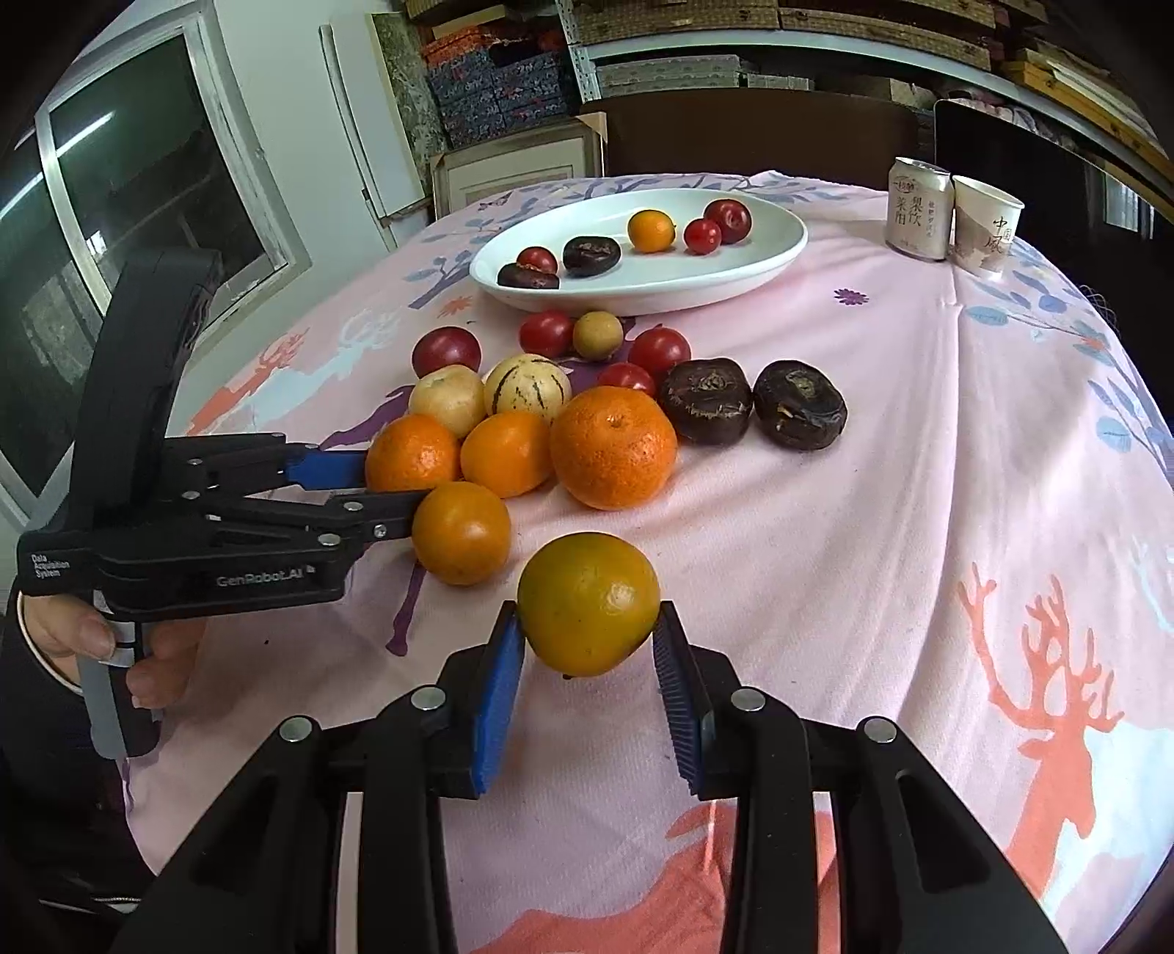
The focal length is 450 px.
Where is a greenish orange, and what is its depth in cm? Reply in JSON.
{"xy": [588, 613], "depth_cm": 10.4}
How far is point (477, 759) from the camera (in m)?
0.065
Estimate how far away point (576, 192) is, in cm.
51.6
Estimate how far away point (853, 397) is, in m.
0.190
